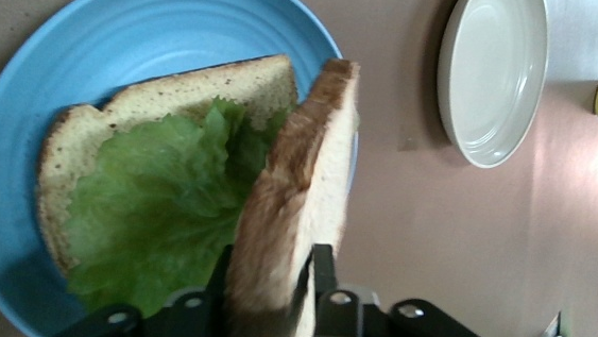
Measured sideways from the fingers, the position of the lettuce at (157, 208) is 2.2in to the left.
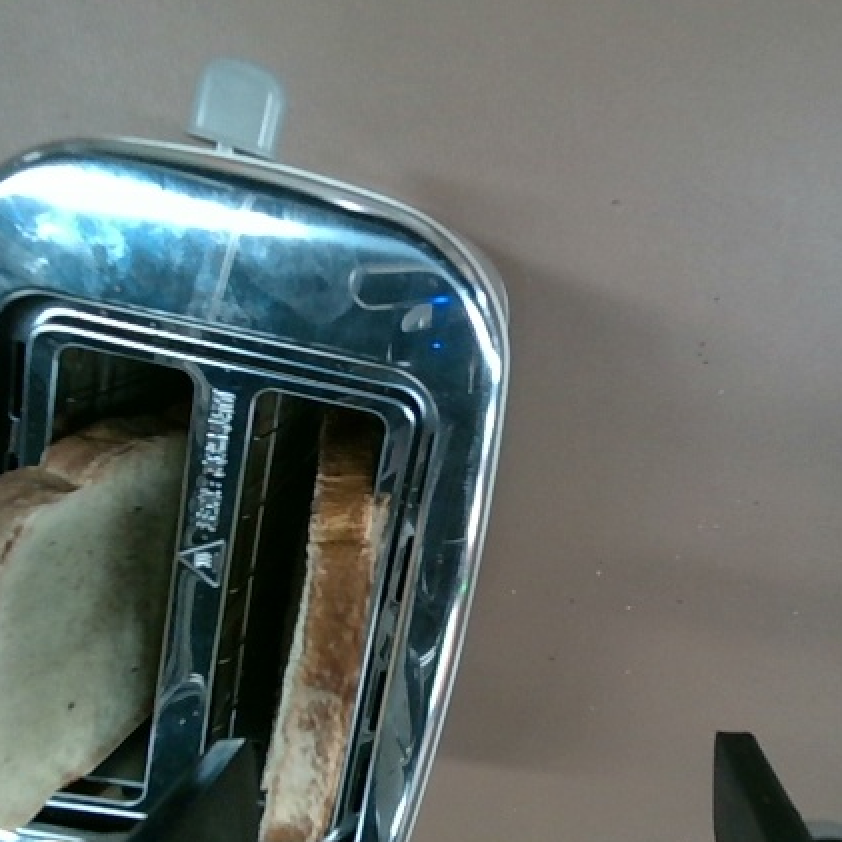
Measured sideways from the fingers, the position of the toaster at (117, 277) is 3.8in to the left.
